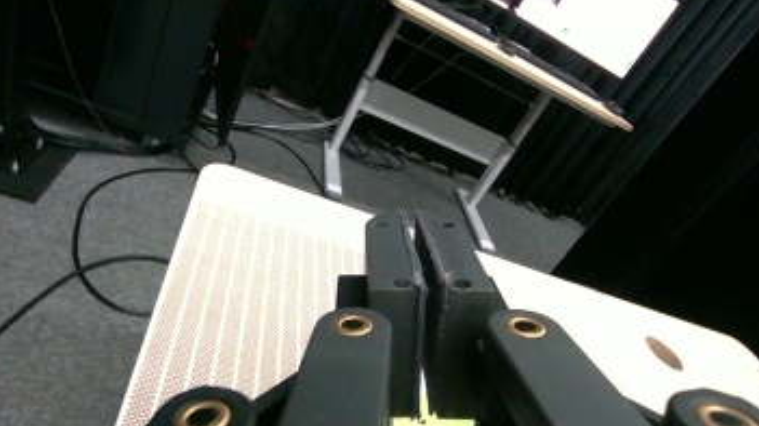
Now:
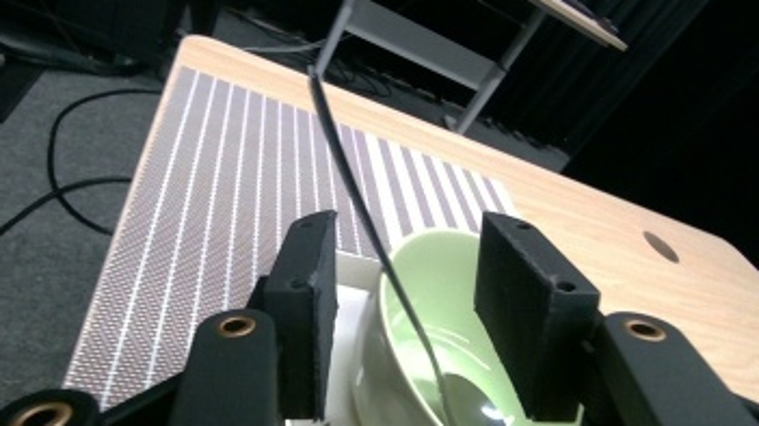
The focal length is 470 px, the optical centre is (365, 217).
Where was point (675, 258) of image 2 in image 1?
[679, 365]
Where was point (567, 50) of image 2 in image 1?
[576, 126]
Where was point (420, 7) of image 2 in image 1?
[432, 87]
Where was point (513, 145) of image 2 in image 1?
[526, 217]
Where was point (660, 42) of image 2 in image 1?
[667, 118]
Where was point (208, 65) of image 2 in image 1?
[224, 196]
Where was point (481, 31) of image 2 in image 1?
[490, 109]
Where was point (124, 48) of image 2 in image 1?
[152, 130]
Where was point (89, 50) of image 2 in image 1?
[120, 132]
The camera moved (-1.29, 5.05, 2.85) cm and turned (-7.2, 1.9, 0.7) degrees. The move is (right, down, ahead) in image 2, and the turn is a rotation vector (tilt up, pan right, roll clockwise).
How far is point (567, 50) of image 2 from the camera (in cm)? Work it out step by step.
In image 1: (576, 126)
Lens distortion: small
Without the rotation = (576, 126) rotated by (7.2, -1.9, -0.7) degrees = (563, 62)
Disparity in y = 62 − 50 = 12 px
Pixels from centre = 62 − 217 = -155 px
Depth = (focal length × move down − pixels from centre × move ahead) / disparity = (470 × 5.05 − (-155) × 2.85) / 12 = (2373.5 − (-441.75)) / 12 = 2815.25 / 12 = 234.6 cm
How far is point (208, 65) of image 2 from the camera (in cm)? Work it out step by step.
In image 1: (224, 196)
Lens distortion: small
Without the rotation = (224, 196) rotated by (7.2, -1.9, -0.7) degrees = (204, 137)
Disparity in y = 137 − 65 = 72 px
Pixels from centre = 137 − 217 = -80 px
Depth = (focal length × move down − pixels from centre × move ahead) / disparity = (470 × 5.05 − (-80) × 2.85) / 72 = (2373.5 − (-228)) / 72 = 2601.5 / 72 = 36.1 cm
